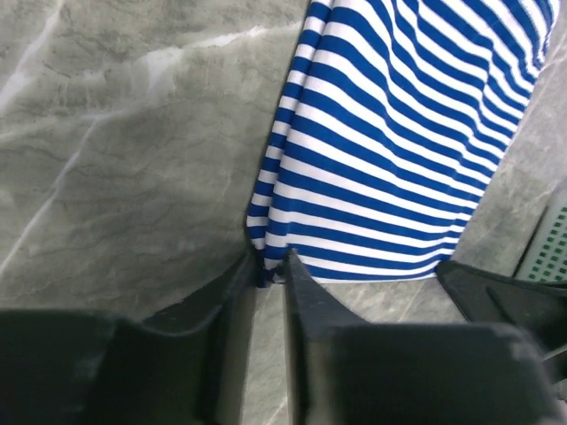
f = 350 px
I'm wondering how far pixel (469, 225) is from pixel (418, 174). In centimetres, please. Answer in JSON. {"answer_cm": 14.9}
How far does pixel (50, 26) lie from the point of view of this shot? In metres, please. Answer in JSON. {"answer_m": 0.084}
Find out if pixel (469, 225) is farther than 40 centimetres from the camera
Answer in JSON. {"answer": false}
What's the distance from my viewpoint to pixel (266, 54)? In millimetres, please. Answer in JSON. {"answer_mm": 124}
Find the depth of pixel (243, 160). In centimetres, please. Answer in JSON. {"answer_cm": 13.3}
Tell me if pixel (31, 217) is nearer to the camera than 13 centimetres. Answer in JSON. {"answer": true}
